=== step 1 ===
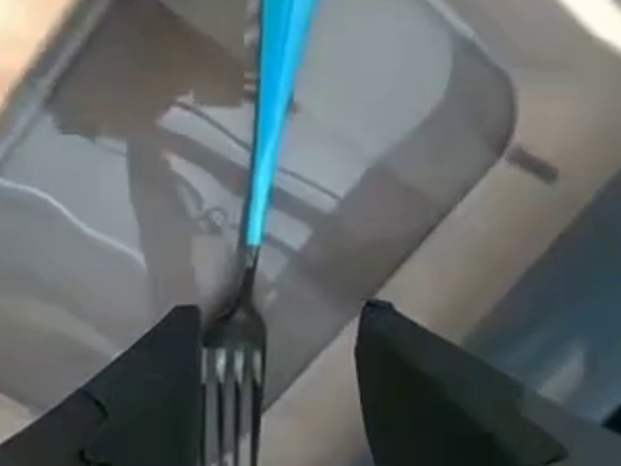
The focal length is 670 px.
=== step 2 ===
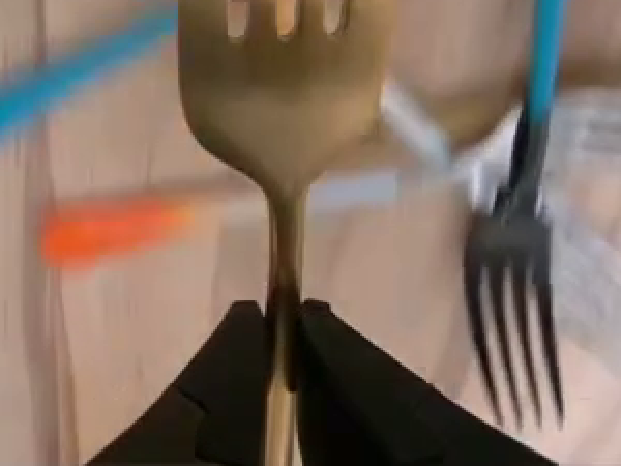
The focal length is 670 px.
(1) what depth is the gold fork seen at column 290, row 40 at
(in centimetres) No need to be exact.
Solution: 10 cm
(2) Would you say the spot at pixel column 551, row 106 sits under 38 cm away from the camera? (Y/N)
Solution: Y
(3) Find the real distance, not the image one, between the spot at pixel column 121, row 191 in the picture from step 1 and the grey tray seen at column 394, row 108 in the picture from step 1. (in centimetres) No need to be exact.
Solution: 8 cm
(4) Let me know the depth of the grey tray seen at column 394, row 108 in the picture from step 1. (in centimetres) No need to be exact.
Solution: 20 cm
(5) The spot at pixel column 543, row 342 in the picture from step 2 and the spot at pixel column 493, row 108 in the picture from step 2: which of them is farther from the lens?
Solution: the spot at pixel column 543, row 342 in the picture from step 2
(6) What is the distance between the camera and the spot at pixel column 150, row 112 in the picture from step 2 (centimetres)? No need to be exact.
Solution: 16 cm
